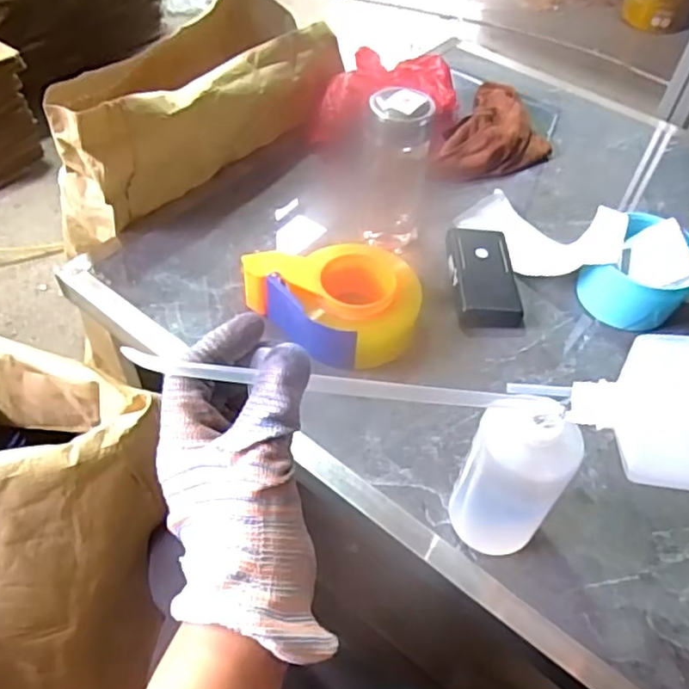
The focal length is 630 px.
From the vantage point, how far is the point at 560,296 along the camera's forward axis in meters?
0.714

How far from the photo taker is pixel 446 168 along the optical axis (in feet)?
2.658

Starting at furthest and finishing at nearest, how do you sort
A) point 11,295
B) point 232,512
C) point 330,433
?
point 11,295
point 330,433
point 232,512

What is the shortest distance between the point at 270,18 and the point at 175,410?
721 millimetres

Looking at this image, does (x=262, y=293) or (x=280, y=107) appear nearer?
(x=262, y=293)

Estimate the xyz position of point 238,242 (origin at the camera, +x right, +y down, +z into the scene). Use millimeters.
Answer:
(-124, -119, 743)

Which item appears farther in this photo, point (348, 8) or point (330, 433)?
point (348, 8)

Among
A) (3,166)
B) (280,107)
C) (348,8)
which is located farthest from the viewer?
(348,8)

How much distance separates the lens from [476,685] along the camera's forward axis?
0.753m

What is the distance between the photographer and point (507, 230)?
29.43 inches

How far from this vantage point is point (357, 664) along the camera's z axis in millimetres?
508

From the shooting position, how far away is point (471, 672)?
75.5 cm

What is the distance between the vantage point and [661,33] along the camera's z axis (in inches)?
87.64

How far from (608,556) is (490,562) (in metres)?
0.100

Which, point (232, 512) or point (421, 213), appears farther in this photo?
point (421, 213)

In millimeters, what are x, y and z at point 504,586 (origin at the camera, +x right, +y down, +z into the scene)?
(127, 192, 502)

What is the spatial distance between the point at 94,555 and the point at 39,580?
0.049m

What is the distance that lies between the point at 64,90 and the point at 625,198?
67.2cm

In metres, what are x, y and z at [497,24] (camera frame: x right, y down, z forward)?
(0.539, -1.125, 2.233)

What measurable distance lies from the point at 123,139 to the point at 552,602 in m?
0.590

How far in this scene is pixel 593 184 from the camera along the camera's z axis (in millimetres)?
846

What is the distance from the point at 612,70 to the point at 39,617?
7.001ft

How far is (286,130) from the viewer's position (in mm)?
869
